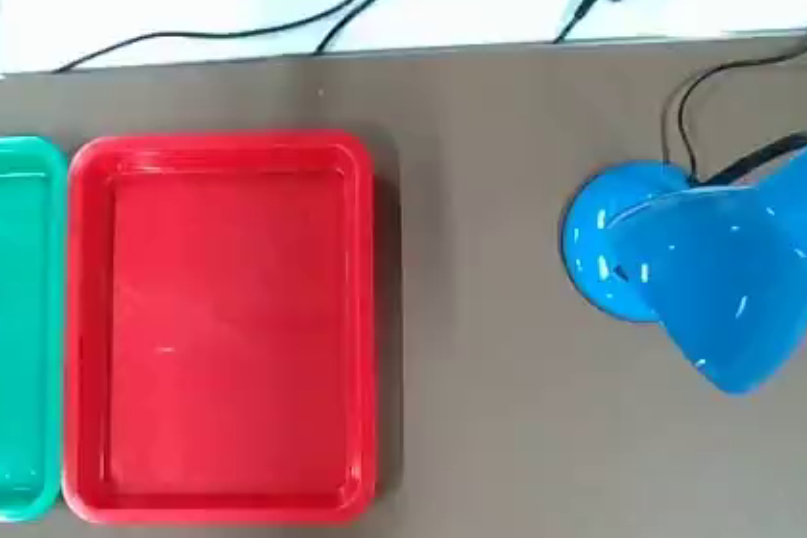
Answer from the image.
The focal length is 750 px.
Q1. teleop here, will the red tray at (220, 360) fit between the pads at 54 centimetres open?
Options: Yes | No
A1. Yes

